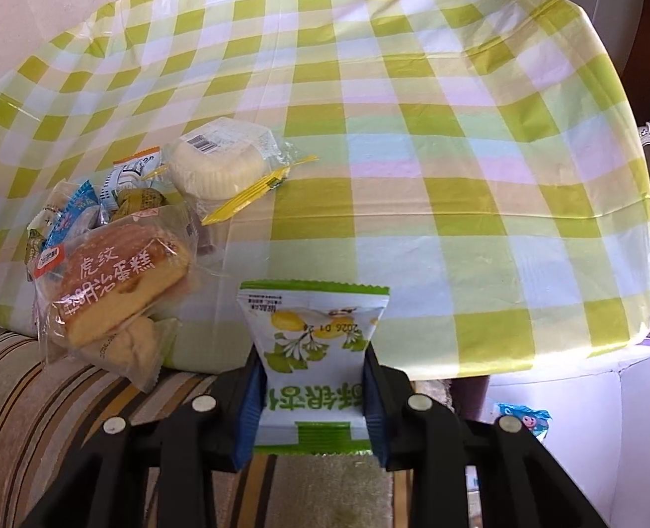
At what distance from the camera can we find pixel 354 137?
0.822 ft

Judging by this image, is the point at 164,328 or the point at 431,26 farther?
the point at 431,26

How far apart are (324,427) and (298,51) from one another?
1.433ft

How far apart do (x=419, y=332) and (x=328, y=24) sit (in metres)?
0.455

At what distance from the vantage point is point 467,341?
0.161m

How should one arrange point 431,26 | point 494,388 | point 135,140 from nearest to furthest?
point 494,388, point 135,140, point 431,26

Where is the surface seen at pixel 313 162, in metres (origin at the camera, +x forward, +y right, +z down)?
(0.237, -0.009, -0.082)

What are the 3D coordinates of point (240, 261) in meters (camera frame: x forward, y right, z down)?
(0.195, -0.055, -0.002)

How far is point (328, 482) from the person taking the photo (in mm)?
103

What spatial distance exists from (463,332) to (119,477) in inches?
6.87

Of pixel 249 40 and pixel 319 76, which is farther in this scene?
pixel 249 40

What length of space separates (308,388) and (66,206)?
0.249 m

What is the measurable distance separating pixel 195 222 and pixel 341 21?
394 millimetres

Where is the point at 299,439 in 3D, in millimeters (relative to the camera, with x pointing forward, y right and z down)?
(92, -8, 60)

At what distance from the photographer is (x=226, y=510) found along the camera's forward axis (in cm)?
8.6

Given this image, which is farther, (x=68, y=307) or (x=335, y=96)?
(x=335, y=96)

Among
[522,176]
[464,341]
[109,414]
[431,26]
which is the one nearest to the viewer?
[109,414]

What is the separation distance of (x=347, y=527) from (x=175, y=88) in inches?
19.10

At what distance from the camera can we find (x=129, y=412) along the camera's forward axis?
0.122 meters

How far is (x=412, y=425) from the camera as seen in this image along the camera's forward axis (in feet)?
0.231

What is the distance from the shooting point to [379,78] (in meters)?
0.302

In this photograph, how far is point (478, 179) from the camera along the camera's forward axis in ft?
0.724

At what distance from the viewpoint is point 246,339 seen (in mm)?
170
